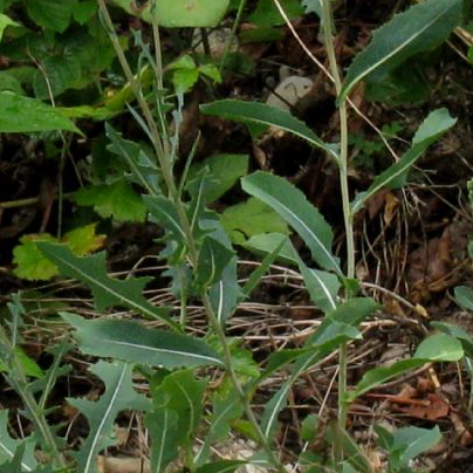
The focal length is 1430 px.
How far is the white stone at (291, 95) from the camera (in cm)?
327.0
